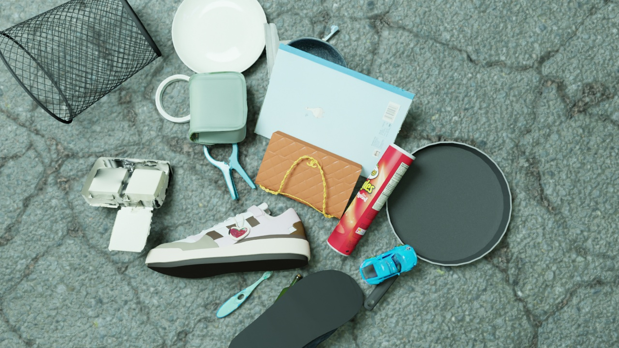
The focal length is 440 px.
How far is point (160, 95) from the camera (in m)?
0.85
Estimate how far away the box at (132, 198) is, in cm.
79.8
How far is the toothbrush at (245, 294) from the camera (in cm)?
83.0
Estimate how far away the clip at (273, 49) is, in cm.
83.1
